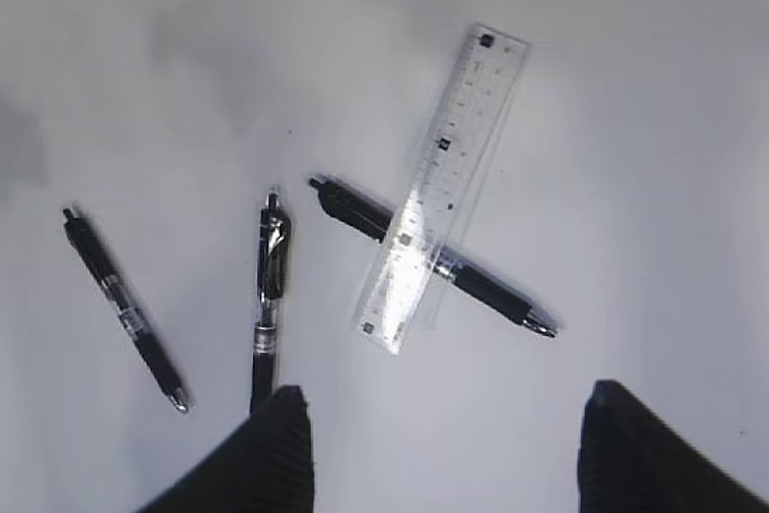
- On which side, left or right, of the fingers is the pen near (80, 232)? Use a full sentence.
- With respect to the fingers, the pen near (80, 232) is located on the left.
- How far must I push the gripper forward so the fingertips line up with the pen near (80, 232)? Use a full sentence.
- The forward distance from the fingertips along the gripper's axis to the pen near (80, 232) is 30.3 cm.
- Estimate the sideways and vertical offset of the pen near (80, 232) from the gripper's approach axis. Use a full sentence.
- Aligning the claw with the pen near (80, 232) in the gripper frame takes 21.6 cm to the left and 9.0 cm down.
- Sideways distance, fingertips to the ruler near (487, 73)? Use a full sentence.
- Centering the tool tip on the ruler near (487, 73) calls for a sideways translation of 2.6 cm to the right.
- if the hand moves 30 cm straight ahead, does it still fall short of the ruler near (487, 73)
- No.
